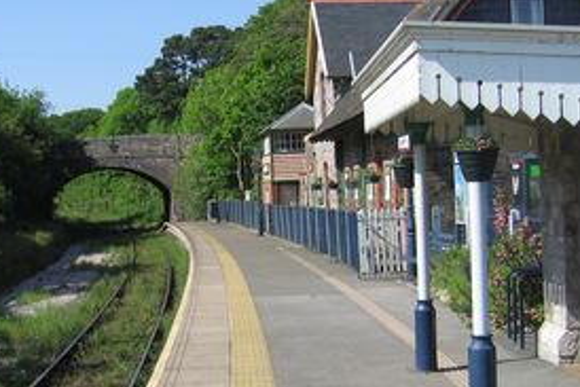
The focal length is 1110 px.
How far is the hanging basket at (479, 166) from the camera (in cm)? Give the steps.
Opposite edges: (457, 161), (497, 161)
Physical size ≈ 32.2 cm
Size in the image = 497 - 457 = 40 px
Depth = focal length × physical size / size in the image = 1110 × 32.2 / 40 = 893.5 cm
